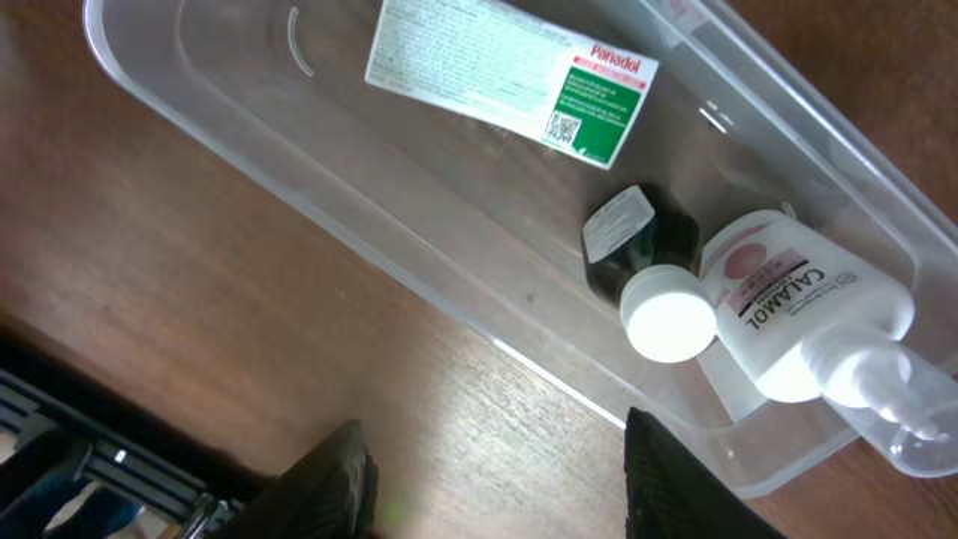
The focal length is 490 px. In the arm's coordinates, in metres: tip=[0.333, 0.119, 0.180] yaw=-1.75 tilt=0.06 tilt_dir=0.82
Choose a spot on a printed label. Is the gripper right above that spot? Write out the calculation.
Printed label: at (626, 211)
Where the gripper would land: (494, 198)
Error right in the image: about 0.062 m
Error up in the image: about 0.006 m (measured in the arm's xy plane; from this camera angle, the point appears below the landing spot)
Image right, in the arm's axes = (cos(yaw), sin(yaw)) = (cos(-1.75), sin(-1.75)) = (-0.178, -0.984)
Image up, in the arm's axes = (-sin(yaw), cos(yaw)) = (0.984, -0.178)
Move = error right * image right + error up * image up = 0.062 * (-0.178, -0.984) + 0.006 * (0.984, -0.178) = (-0.005, -0.062) m
Goal = tip + move = (0.333, 0.119) + (-0.005, -0.062) = (0.328, 0.057) m
Length of the move = sqrt((-0.005)^2 + (-0.062)^2) = 0.062 m
Lined up (within 0.02 m)? 0.062 >= 0.02, so no
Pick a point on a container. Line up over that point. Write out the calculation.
Container: at (454, 201)
Where the gripper would land: (494, 198)
Error right in the image: about -0.022 m
Error up in the image: about -0.003 m
Image right, in the arm's axes = (cos(yaw), sin(yaw)) = (cos(-1.75), sin(-1.75)) = (-0.178, -0.984)
Image up, in the arm's axes = (-sin(yaw), cos(yaw)) = (0.984, -0.178)
Move = error right * image right + error up * image up = -0.022 * (-0.178, -0.984) + (-0.003) * (0.984, -0.178) = (0.001, 0.022) m
Goal = tip + move = (0.333, 0.119) + (0.001, 0.022) = (0.334, 0.141) m
Length of the move = sqrt(0.001^2 + 0.022^2) = 0.022 m
Lined up before the move (within 0.02 m)? 0.022 >= 0.02, so no
